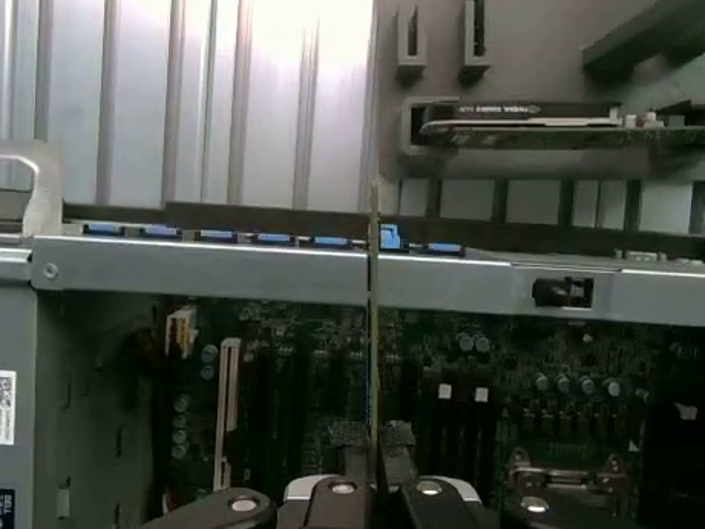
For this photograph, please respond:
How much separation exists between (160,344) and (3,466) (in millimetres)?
92

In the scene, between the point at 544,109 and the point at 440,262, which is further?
the point at 544,109

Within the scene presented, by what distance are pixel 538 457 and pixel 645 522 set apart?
7.4 centimetres

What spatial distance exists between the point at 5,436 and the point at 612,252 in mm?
309

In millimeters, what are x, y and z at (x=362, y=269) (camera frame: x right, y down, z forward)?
(3, 1, 194)

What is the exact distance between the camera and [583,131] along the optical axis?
0.281 metres

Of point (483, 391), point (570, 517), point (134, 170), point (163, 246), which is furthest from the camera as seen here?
point (134, 170)

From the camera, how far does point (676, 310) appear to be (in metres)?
0.197

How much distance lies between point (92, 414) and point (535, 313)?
0.611ft

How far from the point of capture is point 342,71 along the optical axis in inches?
13.94

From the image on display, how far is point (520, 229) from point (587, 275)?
0.160m

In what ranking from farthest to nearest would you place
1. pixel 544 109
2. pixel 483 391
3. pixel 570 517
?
1. pixel 483 391
2. pixel 544 109
3. pixel 570 517

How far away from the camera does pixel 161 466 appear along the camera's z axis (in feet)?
1.135

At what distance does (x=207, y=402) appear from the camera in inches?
13.65

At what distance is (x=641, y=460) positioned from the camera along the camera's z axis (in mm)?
355

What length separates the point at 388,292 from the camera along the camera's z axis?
19.4 cm

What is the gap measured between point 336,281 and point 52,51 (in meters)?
0.267

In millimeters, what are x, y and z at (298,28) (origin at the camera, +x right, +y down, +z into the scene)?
(-32, -139, 352)

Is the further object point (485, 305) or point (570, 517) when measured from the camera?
point (485, 305)

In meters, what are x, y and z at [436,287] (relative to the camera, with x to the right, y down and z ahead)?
(0.027, 0.007, 0.195)

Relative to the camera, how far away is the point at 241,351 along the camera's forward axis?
1.115 ft

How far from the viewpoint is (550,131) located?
11.06 inches

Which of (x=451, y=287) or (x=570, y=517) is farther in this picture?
(x=451, y=287)
